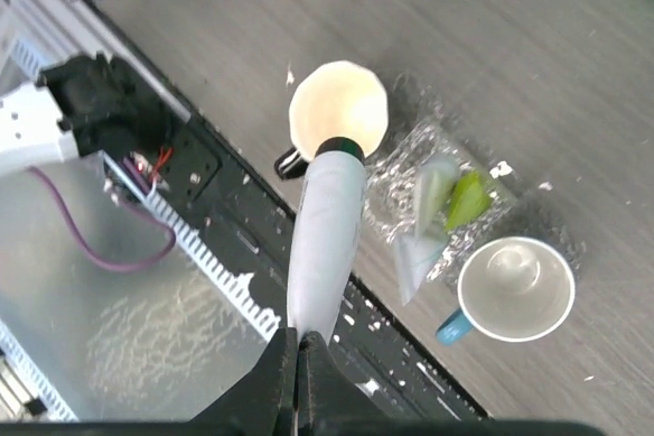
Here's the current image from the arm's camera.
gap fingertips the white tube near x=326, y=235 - 3 cm
